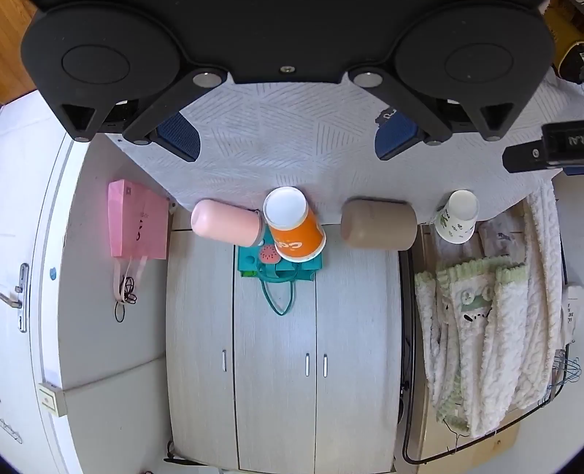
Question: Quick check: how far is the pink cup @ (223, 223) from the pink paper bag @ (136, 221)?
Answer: I get 61.5 cm.

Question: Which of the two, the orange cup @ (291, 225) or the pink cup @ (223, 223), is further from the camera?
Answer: the pink cup

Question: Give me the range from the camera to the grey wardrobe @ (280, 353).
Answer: Looks like 100.3 cm.

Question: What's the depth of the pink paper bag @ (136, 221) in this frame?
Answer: Looks like 84.1 cm.

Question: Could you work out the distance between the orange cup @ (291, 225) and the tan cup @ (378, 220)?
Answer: I'd say 12.5 cm.

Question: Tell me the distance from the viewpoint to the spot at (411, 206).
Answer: Maybe 39.5 cm.

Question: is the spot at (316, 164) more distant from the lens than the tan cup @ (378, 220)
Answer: no

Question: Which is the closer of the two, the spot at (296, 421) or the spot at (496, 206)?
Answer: I'd say the spot at (496, 206).

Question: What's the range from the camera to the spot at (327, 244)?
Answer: Depth: 110.7 cm.

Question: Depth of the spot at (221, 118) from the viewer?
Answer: Roughly 22.4 cm from the viewpoint.

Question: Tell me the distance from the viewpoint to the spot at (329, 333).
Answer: 100.2 cm, roughly.

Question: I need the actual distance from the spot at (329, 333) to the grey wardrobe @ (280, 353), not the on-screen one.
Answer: Looks like 21.1 cm.

